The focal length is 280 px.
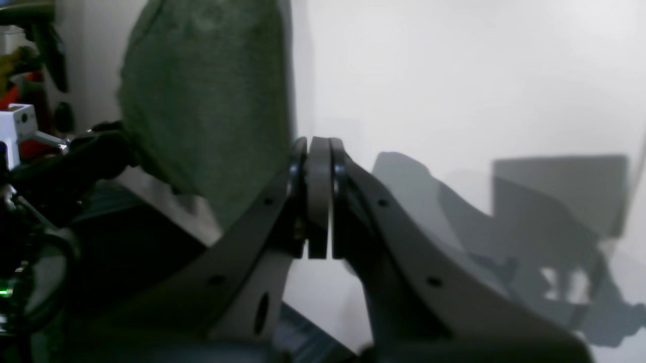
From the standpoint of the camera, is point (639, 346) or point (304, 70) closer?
point (639, 346)

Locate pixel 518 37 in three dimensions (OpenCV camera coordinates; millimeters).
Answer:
(85, -63, 120)

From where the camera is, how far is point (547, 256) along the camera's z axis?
5.03 inches

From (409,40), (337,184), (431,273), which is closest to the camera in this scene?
(431,273)

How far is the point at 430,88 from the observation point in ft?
0.485

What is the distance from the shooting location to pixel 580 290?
0.122m

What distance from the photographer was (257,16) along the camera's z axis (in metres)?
0.203

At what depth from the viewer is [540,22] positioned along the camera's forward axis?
11.4cm

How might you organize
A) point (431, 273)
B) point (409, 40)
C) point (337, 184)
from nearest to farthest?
1. point (431, 273)
2. point (337, 184)
3. point (409, 40)

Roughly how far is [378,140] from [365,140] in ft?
0.033

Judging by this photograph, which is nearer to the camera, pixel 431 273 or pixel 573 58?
pixel 431 273

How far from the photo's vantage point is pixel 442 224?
157 mm

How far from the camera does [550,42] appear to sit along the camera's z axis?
0.372 ft

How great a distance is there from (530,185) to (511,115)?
3.4cm

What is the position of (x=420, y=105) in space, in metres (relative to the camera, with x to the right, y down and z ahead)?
(0.053, -0.042, 0.153)

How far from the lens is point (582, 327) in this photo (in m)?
0.124

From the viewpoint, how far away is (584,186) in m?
0.115

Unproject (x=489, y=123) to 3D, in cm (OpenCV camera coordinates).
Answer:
(8.0, -2.8, 13.3)

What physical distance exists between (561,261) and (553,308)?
0.080ft

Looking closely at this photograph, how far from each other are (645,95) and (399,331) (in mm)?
126

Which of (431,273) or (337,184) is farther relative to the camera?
(337,184)

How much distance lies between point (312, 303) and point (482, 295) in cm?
21.3

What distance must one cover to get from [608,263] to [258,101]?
0.226 meters
